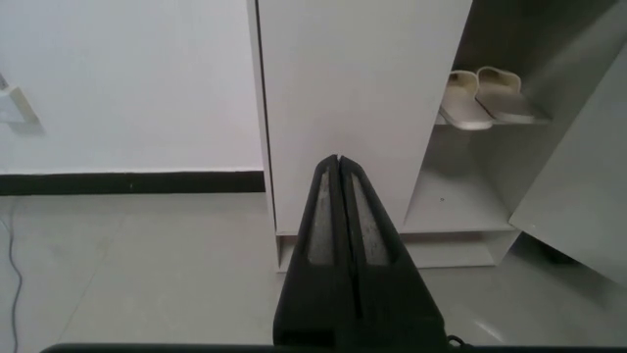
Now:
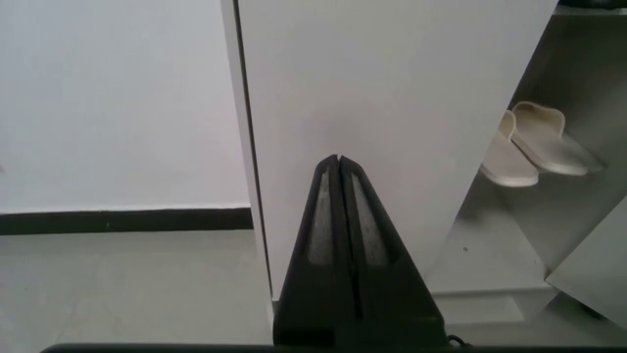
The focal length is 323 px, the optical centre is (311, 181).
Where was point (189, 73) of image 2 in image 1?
[208, 46]
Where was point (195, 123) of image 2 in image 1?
[212, 91]
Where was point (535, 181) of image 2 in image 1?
[489, 126]
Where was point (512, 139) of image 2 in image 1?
[476, 97]
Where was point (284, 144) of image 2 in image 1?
[291, 83]
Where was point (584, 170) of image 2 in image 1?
[531, 118]
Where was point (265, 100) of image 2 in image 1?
[278, 46]
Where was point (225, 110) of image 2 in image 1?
[238, 79]
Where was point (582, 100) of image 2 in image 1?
[534, 67]
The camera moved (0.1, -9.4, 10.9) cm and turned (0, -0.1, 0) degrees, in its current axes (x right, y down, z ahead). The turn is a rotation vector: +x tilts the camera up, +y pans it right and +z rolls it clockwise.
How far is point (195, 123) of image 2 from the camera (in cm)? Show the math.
Match in image 1: (212, 91)
Lens distortion: small
Corrected for the turn = (212, 91) rotated by (0, 0.1, 0) degrees = (213, 91)
Shift in y = 91 - 123 = -32 px
Pixels from centre = 91 - 181 = -90 px
Depth = (focal length * move down - pixels from centre * move ahead) / shift = (323 * (-9.4) - (-90) * 10.9) / (-32) = (-3036.2 - (-981)) / (-32) = -2055.2 / (-32) = 64.2 cm
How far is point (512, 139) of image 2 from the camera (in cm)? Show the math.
Match in image 1: (476, 97)
Lens distortion: small
Corrected for the turn = (476, 97) rotated by (0, 0.1, 0) degrees = (477, 97)
Shift in y = 97 - 139 = -42 px
Pixels from centre = 97 - 181 = -84 px
Depth = (focal length * move down - pixels from centre * move ahead) / shift = (323 * (-9.4) - (-84) * 10.9) / (-42) = (-3036.2 - (-915.6)) / (-42) = -2120.6 / (-42) = 50.5 cm
